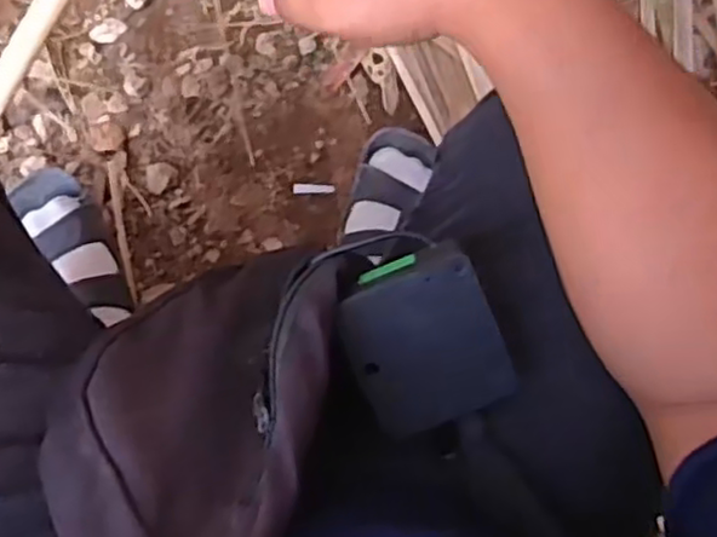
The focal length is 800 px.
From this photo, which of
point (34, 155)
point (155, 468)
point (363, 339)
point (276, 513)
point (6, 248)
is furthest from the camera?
point (34, 155)

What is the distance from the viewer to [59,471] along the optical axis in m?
0.369

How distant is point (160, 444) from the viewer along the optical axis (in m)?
0.337

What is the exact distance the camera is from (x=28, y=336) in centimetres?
41.8

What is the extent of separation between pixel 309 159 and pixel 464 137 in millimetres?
373

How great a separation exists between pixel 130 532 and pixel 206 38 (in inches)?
23.62

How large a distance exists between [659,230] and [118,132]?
0.574 meters

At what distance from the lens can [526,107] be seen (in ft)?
1.120

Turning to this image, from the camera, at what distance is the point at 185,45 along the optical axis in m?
0.797

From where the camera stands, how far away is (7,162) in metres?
0.761

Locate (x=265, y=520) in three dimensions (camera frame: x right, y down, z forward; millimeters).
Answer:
(-34, 92, 291)

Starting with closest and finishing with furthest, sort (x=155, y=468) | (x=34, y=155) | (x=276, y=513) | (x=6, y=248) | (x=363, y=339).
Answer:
(x=276, y=513) < (x=155, y=468) < (x=363, y=339) < (x=6, y=248) < (x=34, y=155)

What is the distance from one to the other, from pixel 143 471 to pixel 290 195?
0.504 metres

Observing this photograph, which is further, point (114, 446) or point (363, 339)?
point (363, 339)

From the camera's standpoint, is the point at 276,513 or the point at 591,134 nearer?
the point at 276,513

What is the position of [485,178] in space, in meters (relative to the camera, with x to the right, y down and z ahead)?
(0.068, -0.048, 0.427)

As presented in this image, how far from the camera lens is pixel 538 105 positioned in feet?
1.101

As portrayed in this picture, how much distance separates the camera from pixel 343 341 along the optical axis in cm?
37.5

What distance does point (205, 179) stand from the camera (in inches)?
31.30

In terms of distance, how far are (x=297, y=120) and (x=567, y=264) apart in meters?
0.508

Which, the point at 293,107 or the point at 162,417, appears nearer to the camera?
the point at 162,417

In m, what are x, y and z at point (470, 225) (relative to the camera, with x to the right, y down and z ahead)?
(0.060, -0.023, 0.427)

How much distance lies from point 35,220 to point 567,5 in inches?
22.30
